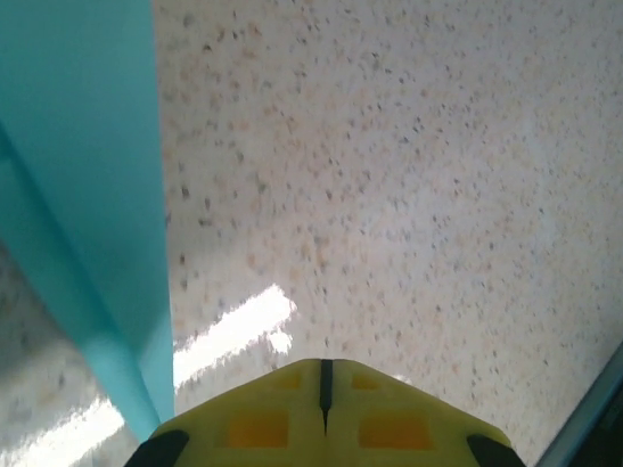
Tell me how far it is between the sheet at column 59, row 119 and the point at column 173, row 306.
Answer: They're about 5.6 centimeters apart.
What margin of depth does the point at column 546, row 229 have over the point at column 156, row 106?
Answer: Close to 13.4 centimeters.
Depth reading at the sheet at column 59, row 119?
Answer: The depth is 10.2 centimeters.
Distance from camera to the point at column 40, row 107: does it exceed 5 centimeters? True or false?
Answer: true
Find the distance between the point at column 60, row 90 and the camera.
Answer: Around 10.2 centimeters.
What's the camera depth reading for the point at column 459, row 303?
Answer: Roughly 20.6 centimeters.
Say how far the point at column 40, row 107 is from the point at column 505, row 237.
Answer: Straight line: 20.4 centimeters.
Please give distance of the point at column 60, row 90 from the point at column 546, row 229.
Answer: The distance is about 24.4 centimeters.
